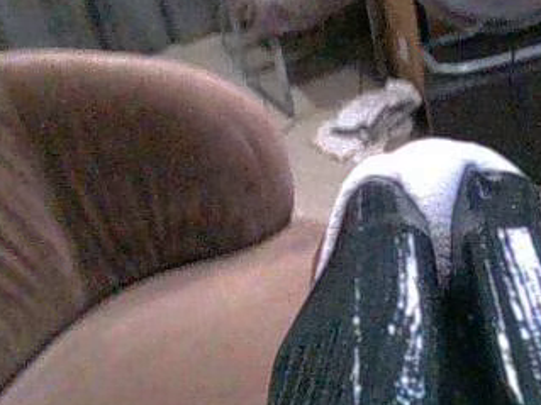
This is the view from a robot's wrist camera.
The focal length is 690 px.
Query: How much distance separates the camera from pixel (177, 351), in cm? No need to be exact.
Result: 82 cm
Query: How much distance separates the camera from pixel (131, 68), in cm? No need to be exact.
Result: 94 cm
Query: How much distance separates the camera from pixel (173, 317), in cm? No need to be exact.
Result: 88 cm
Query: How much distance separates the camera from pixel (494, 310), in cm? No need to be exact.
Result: 7 cm
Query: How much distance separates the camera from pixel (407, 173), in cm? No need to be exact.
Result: 9 cm
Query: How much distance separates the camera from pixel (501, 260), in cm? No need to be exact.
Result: 7 cm
